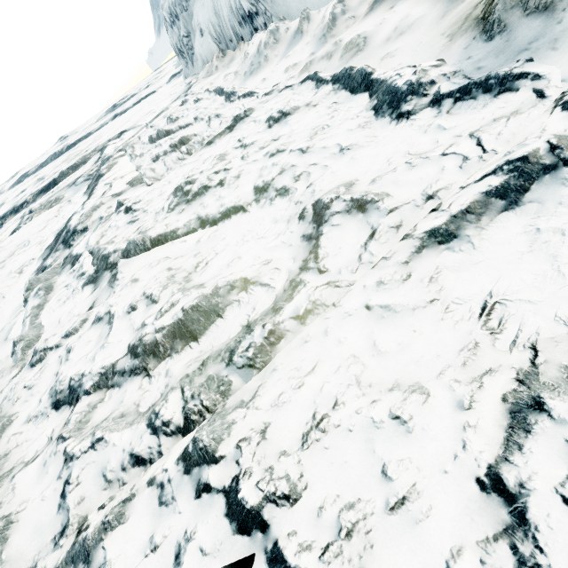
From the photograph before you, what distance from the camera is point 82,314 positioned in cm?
455

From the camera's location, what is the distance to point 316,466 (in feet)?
5.89

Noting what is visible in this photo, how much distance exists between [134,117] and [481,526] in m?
20.6

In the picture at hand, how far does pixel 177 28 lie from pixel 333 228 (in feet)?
61.4

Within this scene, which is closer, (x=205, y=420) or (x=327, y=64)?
(x=205, y=420)

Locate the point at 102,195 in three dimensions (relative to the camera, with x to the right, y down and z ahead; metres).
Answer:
(-5.11, -2.49, 7.99)

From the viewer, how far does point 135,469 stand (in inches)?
99.3

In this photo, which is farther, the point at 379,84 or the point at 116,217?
the point at 116,217

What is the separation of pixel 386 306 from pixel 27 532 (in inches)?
148

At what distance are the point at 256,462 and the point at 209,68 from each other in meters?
16.1

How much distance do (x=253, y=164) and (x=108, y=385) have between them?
4051 millimetres

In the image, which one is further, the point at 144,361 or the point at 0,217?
the point at 0,217

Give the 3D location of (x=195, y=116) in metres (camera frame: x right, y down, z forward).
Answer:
(-2.88, -5.45, 9.26)

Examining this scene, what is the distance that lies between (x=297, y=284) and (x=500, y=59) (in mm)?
4043

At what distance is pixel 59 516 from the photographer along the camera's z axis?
98.7 inches

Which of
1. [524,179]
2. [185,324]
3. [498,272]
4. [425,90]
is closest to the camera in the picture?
[498,272]

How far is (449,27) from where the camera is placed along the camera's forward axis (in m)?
4.56

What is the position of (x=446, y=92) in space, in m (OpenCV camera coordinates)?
(2.17, -2.55, 3.79)

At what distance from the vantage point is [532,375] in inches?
64.8

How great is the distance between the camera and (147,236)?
16.2ft

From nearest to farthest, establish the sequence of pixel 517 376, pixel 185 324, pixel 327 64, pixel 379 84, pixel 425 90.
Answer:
pixel 517 376, pixel 185 324, pixel 425 90, pixel 379 84, pixel 327 64

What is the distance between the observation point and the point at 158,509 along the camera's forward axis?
6.98 feet

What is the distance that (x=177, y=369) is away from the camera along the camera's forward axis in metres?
3.02
